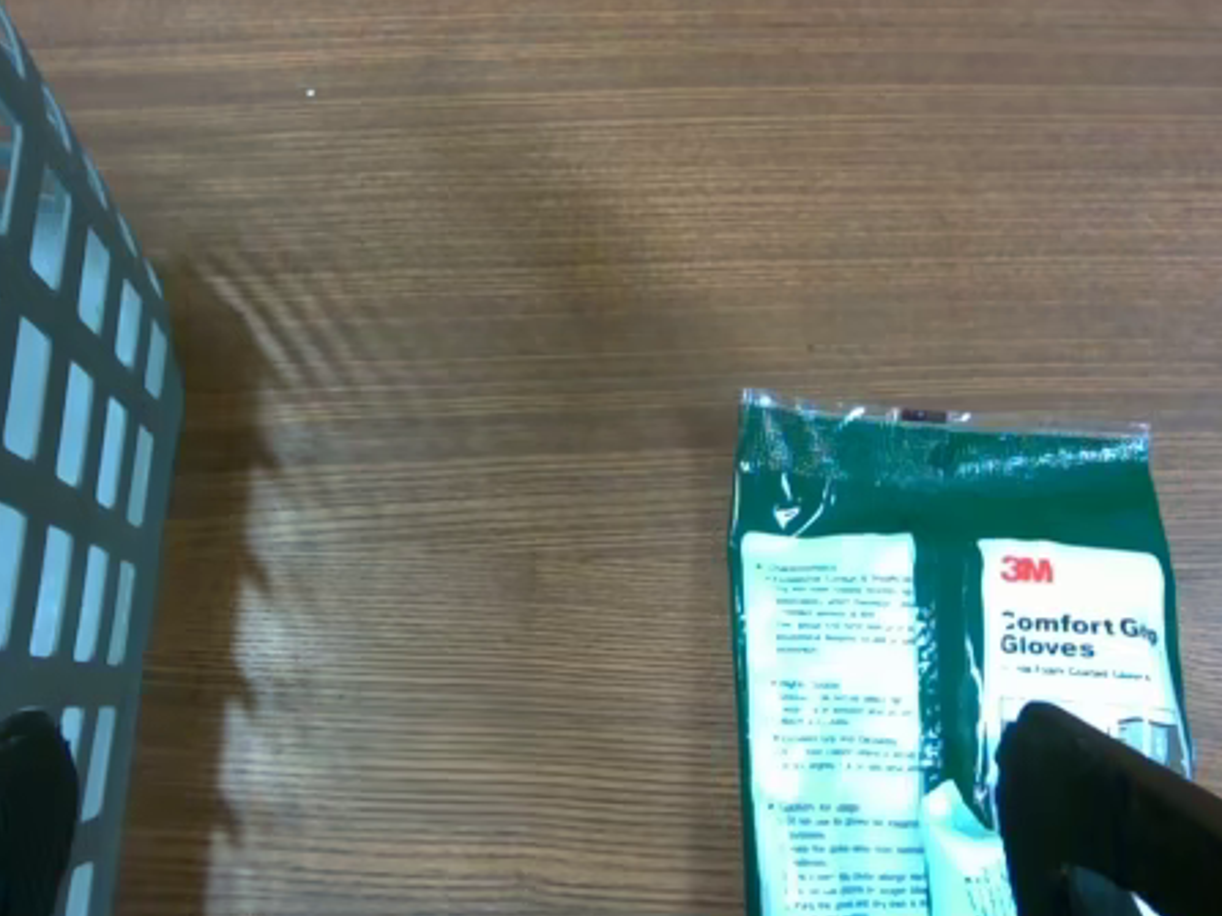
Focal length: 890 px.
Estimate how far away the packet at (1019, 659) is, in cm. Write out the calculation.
Physical size ≈ 13.2 cm
Edge pixels: (738, 663), (1178, 657)
Size in pixels = √((1178 − 738)² + (663 − 657)²) = 440 px
Depth = focal length × physical size / size in pixels = 890 × 13.2 / 440 = 26.7 cm
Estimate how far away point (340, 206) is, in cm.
32.1
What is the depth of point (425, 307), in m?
0.309
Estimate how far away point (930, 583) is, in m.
0.267
